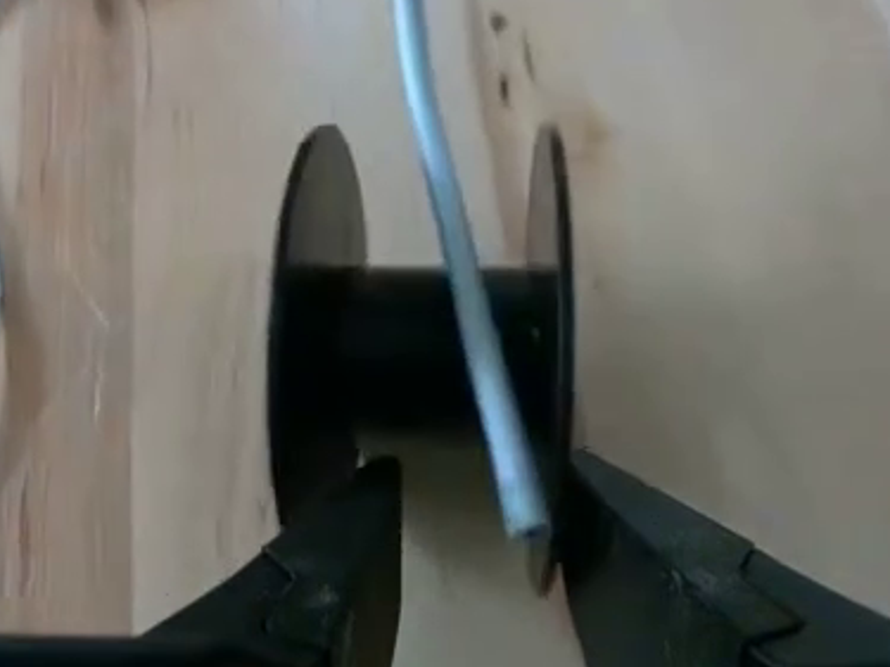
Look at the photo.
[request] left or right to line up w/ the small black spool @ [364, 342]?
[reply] left
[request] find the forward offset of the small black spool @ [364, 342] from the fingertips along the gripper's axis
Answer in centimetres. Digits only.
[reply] 1.6
